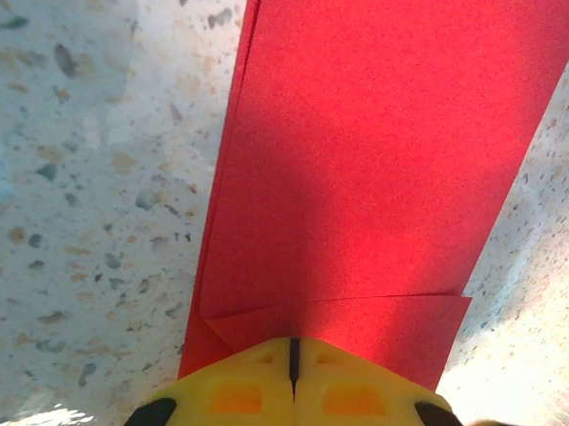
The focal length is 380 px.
- What is the direct line distance between the spot at (484,416) and the spot at (495,424)?
[A] 22.0 centimetres
[B] 12.0 centimetres
- B
- What is the direct line distance between the spot at (492,184) and the spot at (73,349)?
[A] 7.3 centimetres
[B] 11.6 centimetres
[C] 18.6 centimetres
[D] 4.6 centimetres
- B
- What is the direct line distance between the spot at (138,333) and the spot at (330,306)?
[A] 4.6 centimetres
[B] 8.9 centimetres
[C] 1.2 centimetres
[D] 2.4 centimetres
- A
- What depth would a depth sensor at the camera report for the spot at (330,306)?
[A] 9.4 centimetres
[B] 4.7 centimetres
- A
- From where this photo was taken, how far away is the spot at (315,373)?
[A] 4.7 centimetres
[B] 7.1 centimetres
- B
- So how much further back is the spot at (484,416) than the spot at (138,333), then?
[A] 6.2 centimetres
[B] 13.6 centimetres
- B
- Which is nearer in depth, the spot at (73,349) or the spot at (492,184)?
[A] the spot at (73,349)
[B] the spot at (492,184)
- A
